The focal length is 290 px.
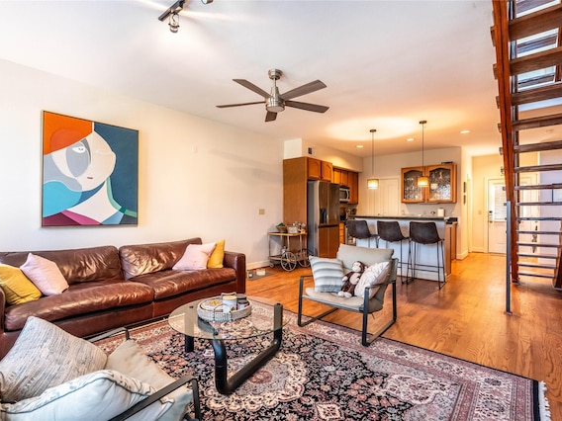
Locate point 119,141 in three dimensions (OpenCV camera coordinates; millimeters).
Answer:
(-2050, -873, 3745)

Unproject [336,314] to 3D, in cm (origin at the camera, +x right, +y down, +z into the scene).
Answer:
(62, 115, 323)

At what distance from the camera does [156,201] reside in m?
4.18

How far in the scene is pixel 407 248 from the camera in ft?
16.7

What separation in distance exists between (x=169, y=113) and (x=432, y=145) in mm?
5547

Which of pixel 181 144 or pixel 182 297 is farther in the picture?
pixel 181 144

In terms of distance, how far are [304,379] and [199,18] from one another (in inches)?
109

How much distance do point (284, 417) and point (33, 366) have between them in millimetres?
1229

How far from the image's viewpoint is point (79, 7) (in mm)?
2216

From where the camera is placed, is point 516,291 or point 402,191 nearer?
point 516,291

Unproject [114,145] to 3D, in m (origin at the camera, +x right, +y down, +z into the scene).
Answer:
(-2.09, -0.81, 3.70)

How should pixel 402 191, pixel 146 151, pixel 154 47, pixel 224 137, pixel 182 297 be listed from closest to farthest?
pixel 154 47
pixel 182 297
pixel 146 151
pixel 224 137
pixel 402 191

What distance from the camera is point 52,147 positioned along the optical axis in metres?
3.23

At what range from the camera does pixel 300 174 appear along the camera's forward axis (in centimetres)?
592

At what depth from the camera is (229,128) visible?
512 centimetres

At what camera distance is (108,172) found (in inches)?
144

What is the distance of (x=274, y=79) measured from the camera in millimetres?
3212

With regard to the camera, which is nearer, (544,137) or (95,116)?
(95,116)

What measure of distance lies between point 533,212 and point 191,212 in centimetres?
792

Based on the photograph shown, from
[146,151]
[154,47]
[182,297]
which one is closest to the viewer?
[154,47]

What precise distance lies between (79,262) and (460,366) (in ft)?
11.9

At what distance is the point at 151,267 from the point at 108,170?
1.31 m

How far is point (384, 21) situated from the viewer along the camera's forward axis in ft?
7.56
